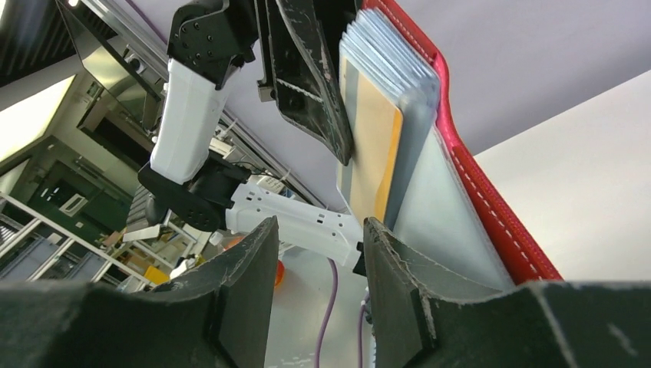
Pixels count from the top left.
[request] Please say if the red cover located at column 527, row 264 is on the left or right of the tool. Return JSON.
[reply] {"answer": "right"}
